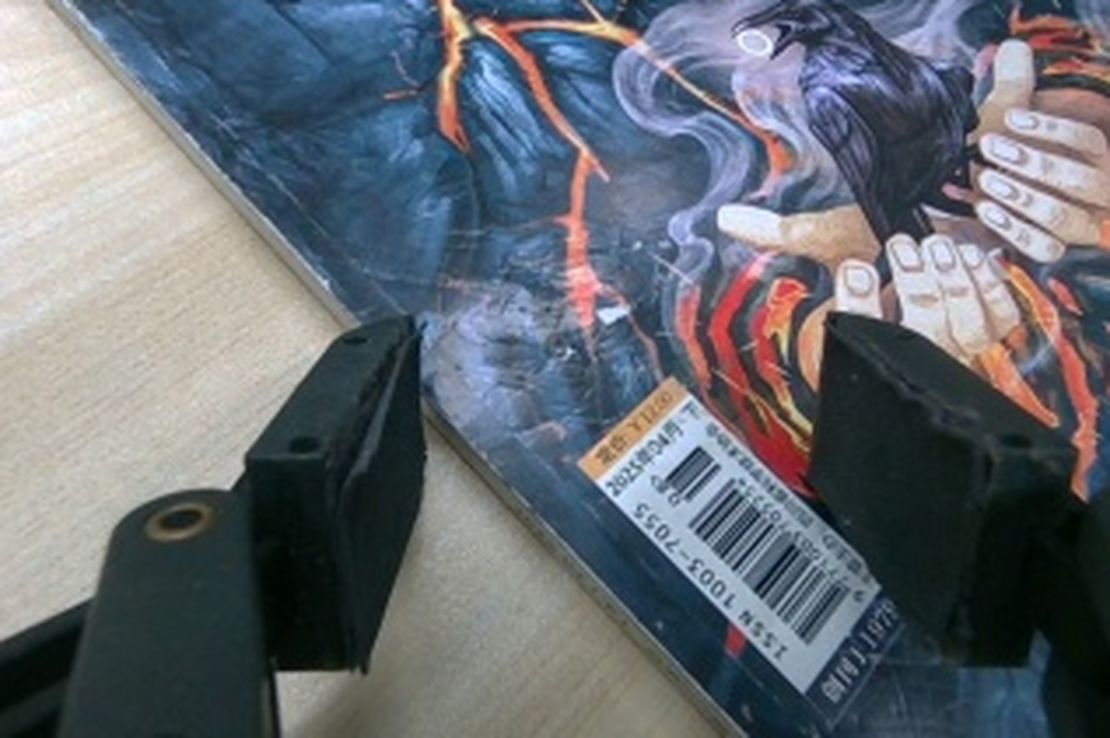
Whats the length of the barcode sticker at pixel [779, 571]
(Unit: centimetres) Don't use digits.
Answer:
Four centimetres
